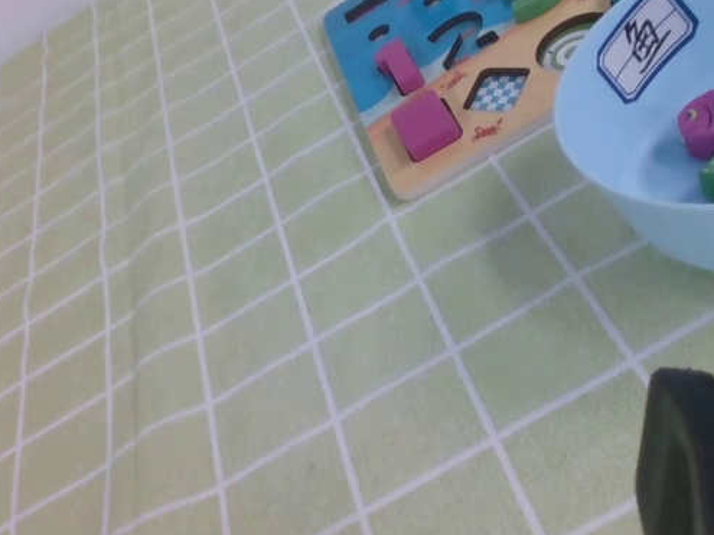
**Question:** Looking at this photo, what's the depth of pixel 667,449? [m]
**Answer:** About 0.105 metres.

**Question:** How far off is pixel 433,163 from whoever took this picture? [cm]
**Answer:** I'd estimate 35.6 centimetres.

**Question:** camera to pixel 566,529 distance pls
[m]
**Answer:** Estimated at 0.237 metres.

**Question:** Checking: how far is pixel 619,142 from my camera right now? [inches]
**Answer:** Depth: 11.7 inches.

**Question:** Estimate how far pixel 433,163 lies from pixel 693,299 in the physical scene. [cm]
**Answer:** Roughly 12.9 centimetres in a straight line.

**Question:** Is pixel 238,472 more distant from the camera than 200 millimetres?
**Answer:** Yes

